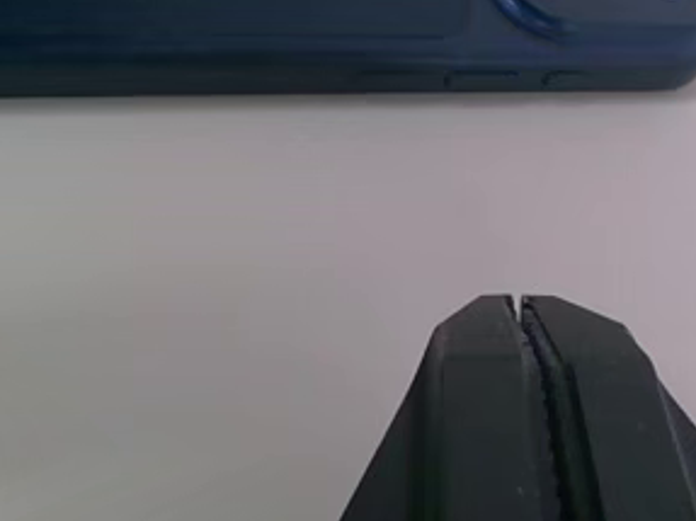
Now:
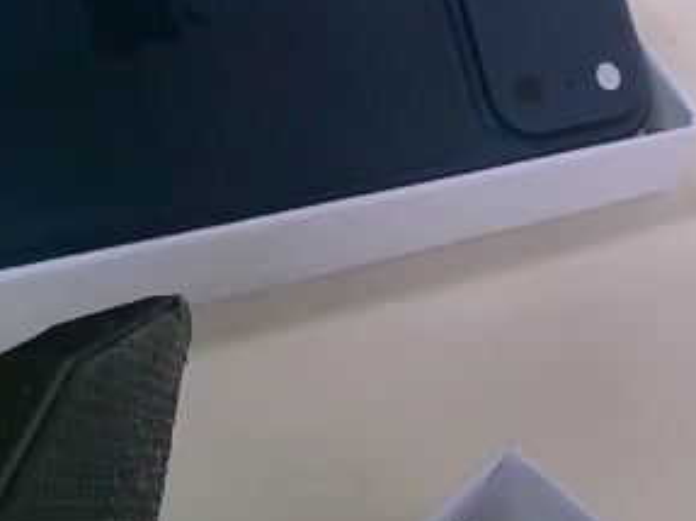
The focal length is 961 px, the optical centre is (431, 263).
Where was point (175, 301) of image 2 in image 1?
on the gripper
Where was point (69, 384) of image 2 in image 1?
on the gripper
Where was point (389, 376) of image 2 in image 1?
out of view
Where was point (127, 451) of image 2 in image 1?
on the gripper
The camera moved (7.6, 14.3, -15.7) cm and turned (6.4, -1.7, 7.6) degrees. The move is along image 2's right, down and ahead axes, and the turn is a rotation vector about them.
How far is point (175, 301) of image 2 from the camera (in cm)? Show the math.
Same point in image 1: it moves with the camera, so can't triangulate
Depth by eye ≈ 10.2 cm
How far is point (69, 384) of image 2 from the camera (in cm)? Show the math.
Same point in image 1: it moves with the camera, so can't triangulate
Depth by eye ≈ 7.3 cm
